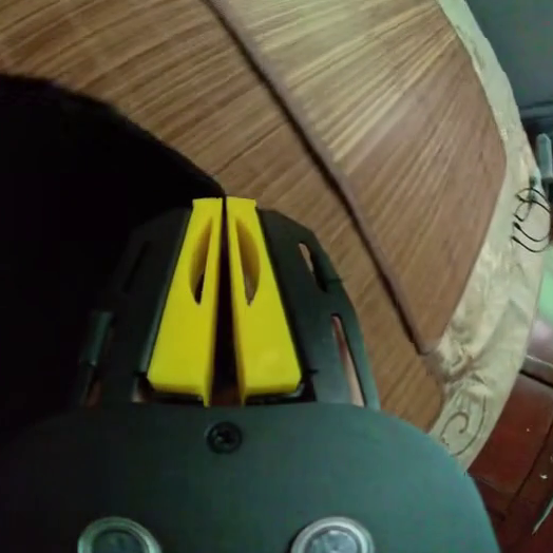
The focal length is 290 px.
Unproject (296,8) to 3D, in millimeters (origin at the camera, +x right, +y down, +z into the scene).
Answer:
(43, -371, 303)

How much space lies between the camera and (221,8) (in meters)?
0.252

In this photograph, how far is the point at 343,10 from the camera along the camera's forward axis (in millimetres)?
346

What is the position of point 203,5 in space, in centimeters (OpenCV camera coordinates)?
(-7.8, -31.5, 24.0)

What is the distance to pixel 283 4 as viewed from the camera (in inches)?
11.53

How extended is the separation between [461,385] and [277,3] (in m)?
0.939

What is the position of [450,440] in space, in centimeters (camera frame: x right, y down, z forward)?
(48.8, 47.4, 69.7)

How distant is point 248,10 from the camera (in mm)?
270

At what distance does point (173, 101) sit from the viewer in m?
0.242

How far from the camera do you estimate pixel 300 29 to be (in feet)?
1.023

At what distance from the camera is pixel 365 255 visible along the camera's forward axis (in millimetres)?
410

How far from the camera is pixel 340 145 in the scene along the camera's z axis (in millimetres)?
365

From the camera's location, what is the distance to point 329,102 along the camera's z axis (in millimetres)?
348
